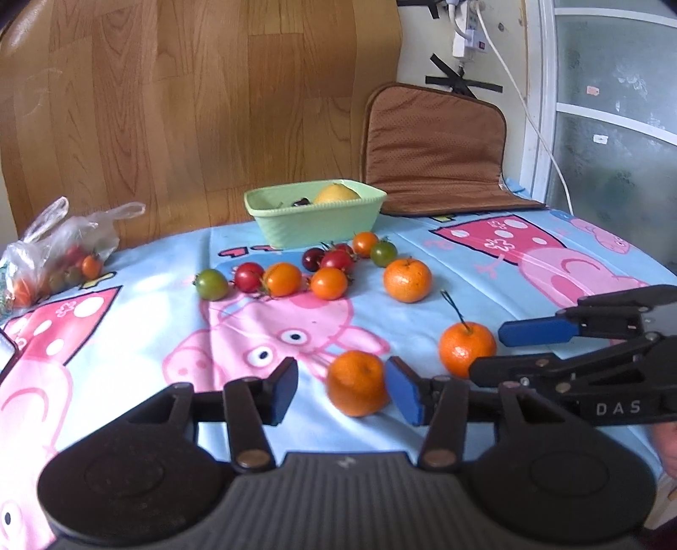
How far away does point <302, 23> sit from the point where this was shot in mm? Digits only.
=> 366
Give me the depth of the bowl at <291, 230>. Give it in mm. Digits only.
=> 354
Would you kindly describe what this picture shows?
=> A black gripper reaches over a table with a blue cartoon-pig tablecloth, where oranges, small tomatoes, a pale green basket and a plastic bag of fruit are laid out, while another gripper is visible at the right.
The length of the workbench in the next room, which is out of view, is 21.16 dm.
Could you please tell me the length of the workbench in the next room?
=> 21.16 dm
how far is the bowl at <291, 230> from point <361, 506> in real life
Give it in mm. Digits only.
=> 333
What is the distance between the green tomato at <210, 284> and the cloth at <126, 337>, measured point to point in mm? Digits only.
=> 92
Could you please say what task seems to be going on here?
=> The gripper seems to be about to pick up an orange fruit from the table.
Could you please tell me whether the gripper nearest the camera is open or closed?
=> It is open.
